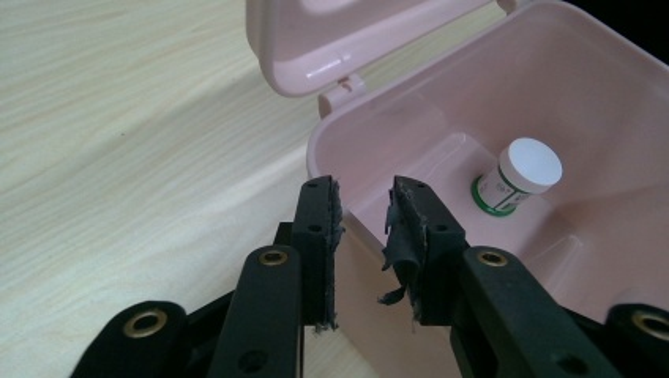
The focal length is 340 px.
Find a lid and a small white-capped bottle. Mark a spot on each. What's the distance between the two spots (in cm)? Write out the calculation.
Lid: at (316, 38), depth ≈ 14.3 cm
Small white-capped bottle: at (526, 174), depth ≈ 23.1 cm
Offset in the image plane ≈ 14.7 cm
Depth offset = 23.1 - 14.3 = 8.8 cm
Straight-line distance = sqrt(offset in the image plane^2 + depth offset^2) = sqrt(14.7^2 + 8.8^2) = 17.1 cm
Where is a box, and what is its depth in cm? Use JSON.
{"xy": [549, 81], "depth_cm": 24.1}
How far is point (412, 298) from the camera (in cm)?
8.3
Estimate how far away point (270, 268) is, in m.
0.07
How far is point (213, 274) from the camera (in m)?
0.22
